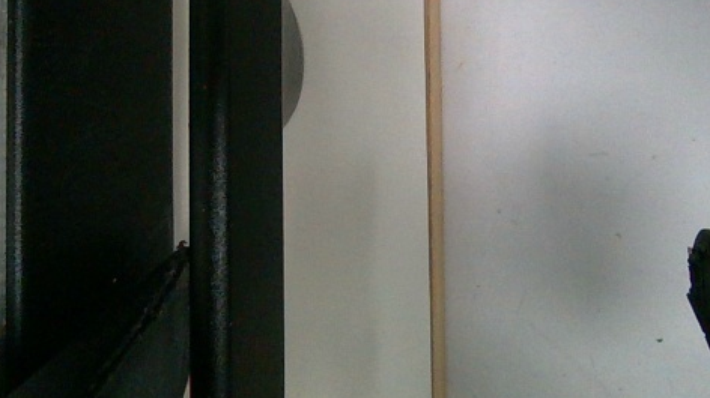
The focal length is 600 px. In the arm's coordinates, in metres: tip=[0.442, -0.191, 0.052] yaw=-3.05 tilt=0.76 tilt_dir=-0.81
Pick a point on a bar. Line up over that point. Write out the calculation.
Bar: at (233, 44)
Spot straight below the gripper: (575, 192)
Gap right in the image ≈ -0.018 m
Gap up in the image ≈ 0.030 m
Image right, in the arm's axes = (cos(yaw), sin(yaw)) = (cos(-3.05), sin(-3.05)) = (-0.996, -0.091)
Image up, in the arm's axes = (-sin(yaw), cos(yaw)) = (0.091, -0.996)
Move = gap right × image right + gap up × image up = -0.018 × (-0.996, -0.091) + 0.030 × (0.091, -0.996) = (0.021, -0.028) m
Target = tip + move = (0.442, -0.191) + (0.021, -0.028) = (0.463, -0.219) m
Length of the move = √(0.021² + (-0.028)²) = 0.035 m
Lined up before moving (within 0.02 m)? 0.035 ≥ 0.02, so no
